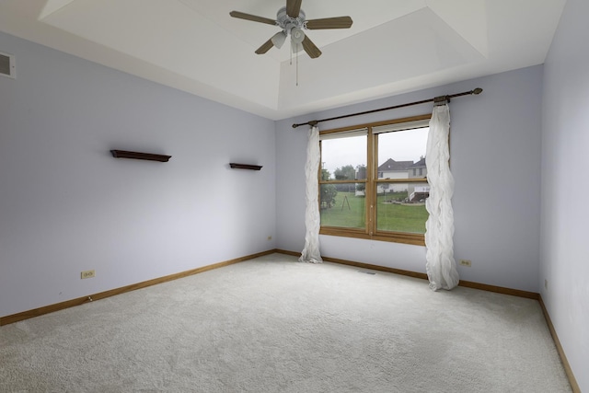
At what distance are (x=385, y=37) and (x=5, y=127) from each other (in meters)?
4.22

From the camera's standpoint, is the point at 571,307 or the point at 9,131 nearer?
the point at 571,307

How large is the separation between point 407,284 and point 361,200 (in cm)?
157

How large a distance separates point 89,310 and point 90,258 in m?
0.60

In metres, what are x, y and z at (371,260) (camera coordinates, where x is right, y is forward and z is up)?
(1.28, 4.61, -1.07)

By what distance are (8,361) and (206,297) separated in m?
1.70

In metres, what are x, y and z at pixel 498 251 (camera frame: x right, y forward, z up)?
(2.60, 3.54, -0.70)

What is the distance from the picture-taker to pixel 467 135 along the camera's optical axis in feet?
12.3

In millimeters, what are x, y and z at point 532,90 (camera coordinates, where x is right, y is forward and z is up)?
(2828, 3301, 1258)

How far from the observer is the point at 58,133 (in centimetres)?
305

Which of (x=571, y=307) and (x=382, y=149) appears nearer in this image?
(x=571, y=307)

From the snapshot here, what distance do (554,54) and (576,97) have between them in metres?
1.12

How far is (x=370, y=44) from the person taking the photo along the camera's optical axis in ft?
11.7

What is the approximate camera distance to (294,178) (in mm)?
5562

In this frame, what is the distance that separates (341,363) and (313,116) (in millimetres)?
4207

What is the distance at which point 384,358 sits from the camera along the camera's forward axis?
2.18 metres

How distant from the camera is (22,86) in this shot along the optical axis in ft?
9.29

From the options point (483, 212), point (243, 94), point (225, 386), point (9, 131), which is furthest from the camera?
point (243, 94)

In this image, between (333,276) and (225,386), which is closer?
(225,386)

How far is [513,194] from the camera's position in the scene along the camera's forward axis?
343cm

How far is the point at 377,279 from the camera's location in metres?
4.08

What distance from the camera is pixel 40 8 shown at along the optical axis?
7.93ft

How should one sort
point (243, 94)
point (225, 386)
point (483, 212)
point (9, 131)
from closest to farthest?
point (225, 386), point (9, 131), point (483, 212), point (243, 94)
